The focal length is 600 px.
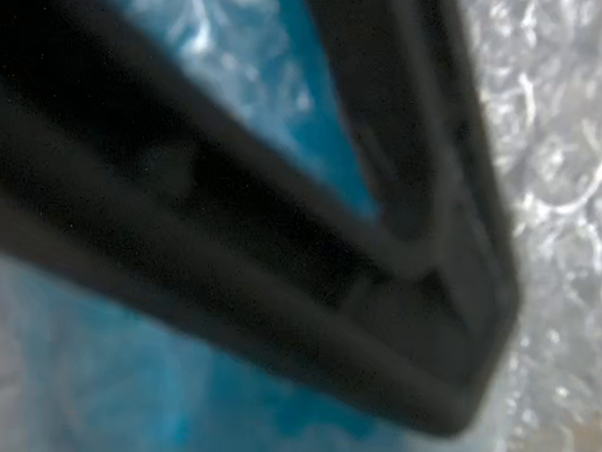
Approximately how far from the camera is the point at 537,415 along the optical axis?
9.0cm

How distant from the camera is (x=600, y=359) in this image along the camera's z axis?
8.9 centimetres

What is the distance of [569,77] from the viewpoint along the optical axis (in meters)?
0.093

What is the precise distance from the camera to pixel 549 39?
3.72 inches

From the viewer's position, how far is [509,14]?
9.7 cm
